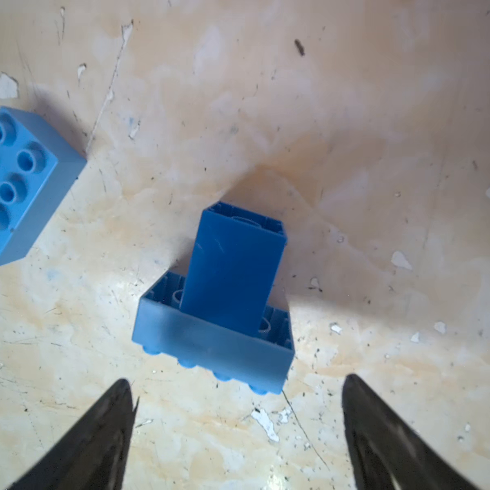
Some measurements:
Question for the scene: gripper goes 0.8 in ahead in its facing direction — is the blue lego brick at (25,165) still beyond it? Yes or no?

yes

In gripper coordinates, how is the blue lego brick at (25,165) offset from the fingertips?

left 8.8 cm, up 6.1 cm, forward 5.1 cm

